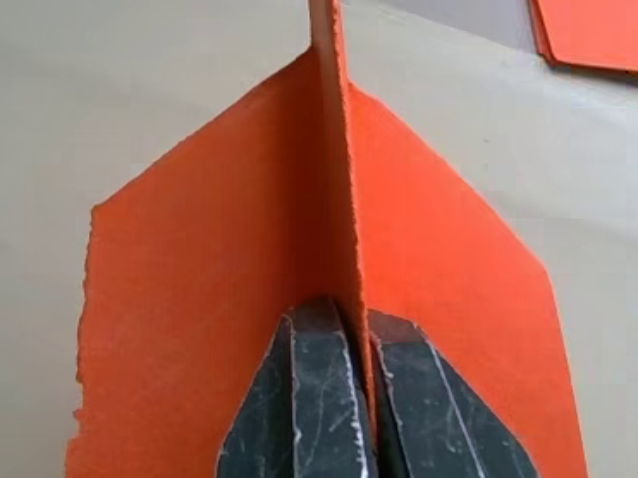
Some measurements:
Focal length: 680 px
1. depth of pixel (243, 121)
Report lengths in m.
0.134 m.
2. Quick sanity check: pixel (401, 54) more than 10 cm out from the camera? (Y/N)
Y.
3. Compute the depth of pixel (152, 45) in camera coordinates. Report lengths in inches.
7.1 in.
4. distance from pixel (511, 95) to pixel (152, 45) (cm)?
11.1 cm.
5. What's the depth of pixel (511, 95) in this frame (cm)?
21.4 cm.
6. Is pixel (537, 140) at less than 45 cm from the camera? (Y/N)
Y.
